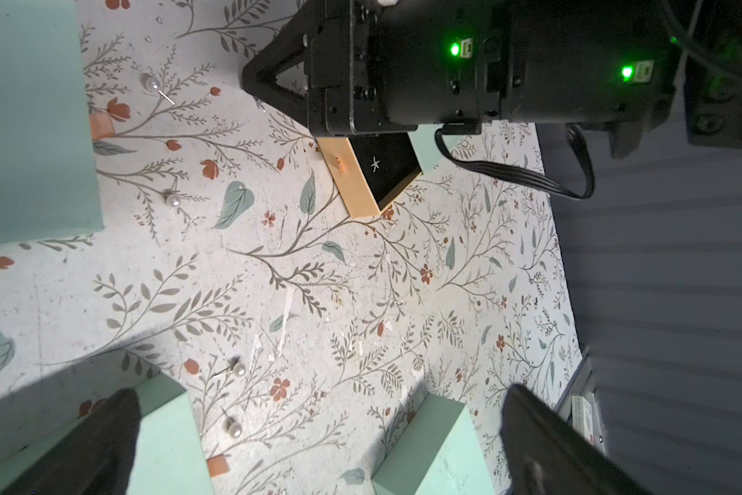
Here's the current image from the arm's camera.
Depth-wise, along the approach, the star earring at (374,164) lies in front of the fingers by 19.3 cm.
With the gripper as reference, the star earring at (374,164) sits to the right.
